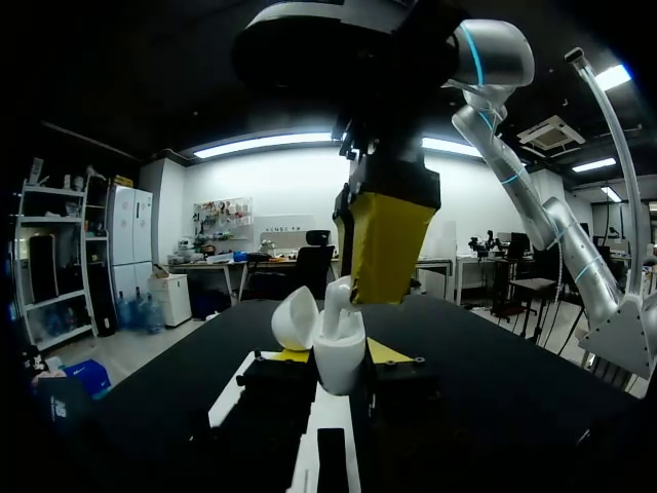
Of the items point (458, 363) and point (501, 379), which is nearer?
point (501, 379)

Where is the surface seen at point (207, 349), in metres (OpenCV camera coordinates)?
(-0.255, 0.171, 0.322)

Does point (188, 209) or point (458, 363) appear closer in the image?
point (458, 363)

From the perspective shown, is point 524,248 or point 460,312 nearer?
point 460,312

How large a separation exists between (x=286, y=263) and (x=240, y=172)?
72.98 inches

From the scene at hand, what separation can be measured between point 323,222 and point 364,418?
9.860ft

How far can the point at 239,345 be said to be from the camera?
35.7 cm

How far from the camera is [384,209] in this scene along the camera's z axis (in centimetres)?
6.5

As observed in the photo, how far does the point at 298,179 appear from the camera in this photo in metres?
3.090

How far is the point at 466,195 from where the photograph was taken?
3.153 metres

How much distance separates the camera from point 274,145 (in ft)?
10.090

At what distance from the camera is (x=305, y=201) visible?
3.091 m

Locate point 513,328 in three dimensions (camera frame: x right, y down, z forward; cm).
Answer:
(197.9, 80.9, 184.9)

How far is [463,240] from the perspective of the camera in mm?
3149

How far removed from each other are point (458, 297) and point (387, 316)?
2.699 m

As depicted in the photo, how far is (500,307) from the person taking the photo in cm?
226.0

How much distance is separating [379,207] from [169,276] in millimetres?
2920
